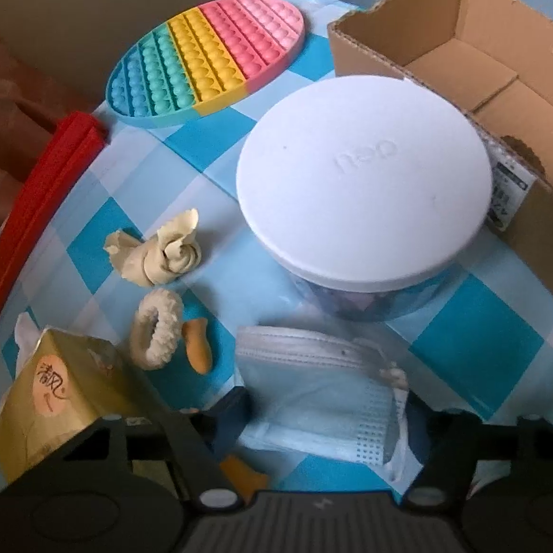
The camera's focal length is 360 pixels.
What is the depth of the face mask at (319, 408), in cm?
13.8
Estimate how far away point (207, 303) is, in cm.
18.5
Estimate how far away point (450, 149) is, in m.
0.115
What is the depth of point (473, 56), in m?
0.200
